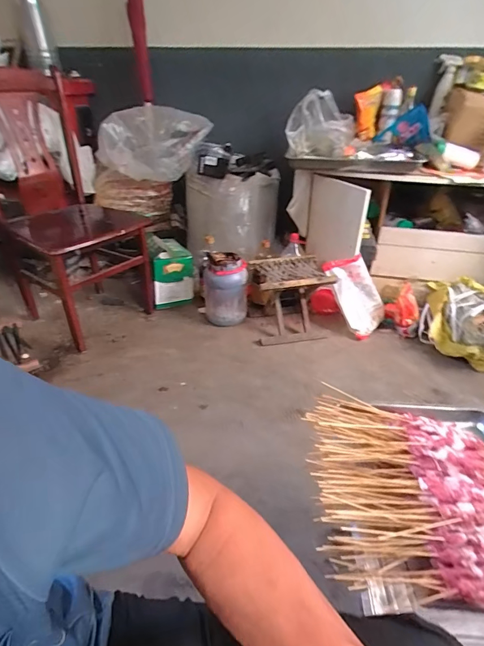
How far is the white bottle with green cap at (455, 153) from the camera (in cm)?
130.0
